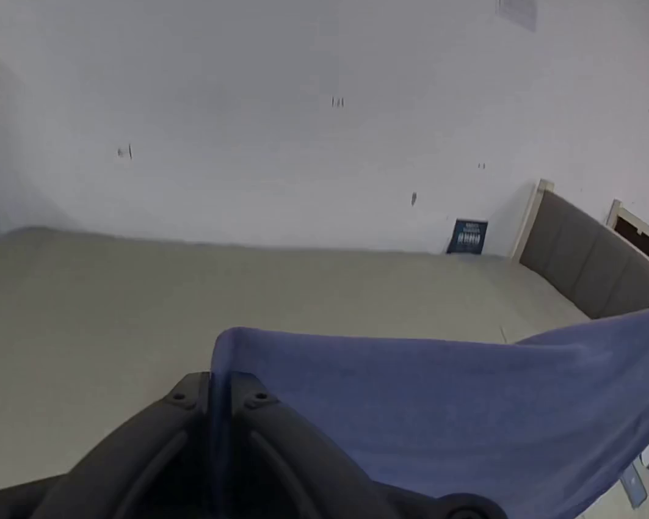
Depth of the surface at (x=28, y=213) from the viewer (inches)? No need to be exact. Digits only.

34

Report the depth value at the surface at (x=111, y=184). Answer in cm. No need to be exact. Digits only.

92

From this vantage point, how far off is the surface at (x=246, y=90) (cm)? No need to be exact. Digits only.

89

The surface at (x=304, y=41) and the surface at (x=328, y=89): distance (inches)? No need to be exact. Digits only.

6

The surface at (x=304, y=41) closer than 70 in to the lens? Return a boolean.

True

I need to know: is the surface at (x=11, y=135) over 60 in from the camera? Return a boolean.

False

